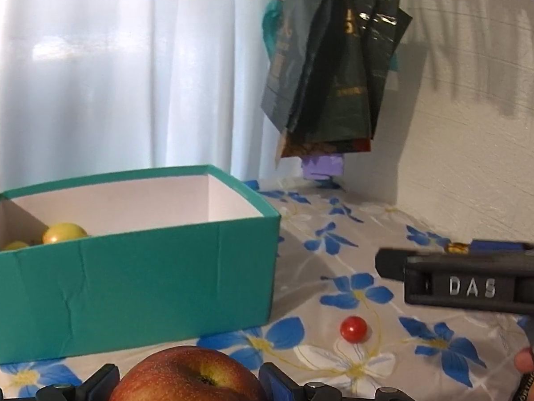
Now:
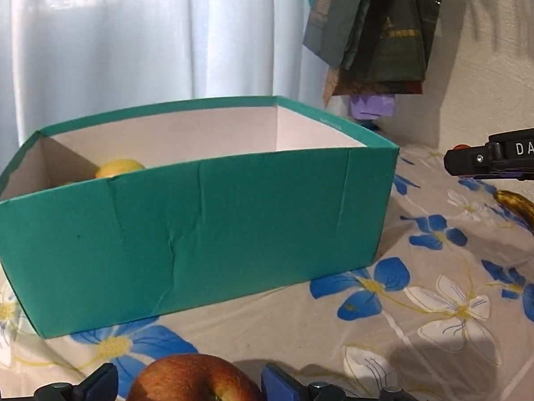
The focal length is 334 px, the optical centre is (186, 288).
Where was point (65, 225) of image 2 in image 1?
out of view
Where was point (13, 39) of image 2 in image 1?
out of view
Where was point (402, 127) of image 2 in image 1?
[361, 183]
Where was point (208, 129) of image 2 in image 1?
[143, 196]
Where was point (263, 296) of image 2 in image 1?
[153, 348]
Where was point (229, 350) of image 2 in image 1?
hidden
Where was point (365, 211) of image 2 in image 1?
[248, 277]
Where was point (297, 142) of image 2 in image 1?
[221, 208]
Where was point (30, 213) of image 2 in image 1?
out of view
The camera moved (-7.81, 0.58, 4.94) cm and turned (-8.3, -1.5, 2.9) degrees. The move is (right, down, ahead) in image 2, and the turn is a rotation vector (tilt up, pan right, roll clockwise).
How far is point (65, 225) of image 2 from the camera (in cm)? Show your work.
Same point in image 1: out of view, so can't triangulate
Depth ≈ 17.3 cm
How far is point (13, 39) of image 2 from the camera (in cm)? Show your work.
Same point in image 1: out of view, so can't triangulate
Depth ≈ 31.3 cm
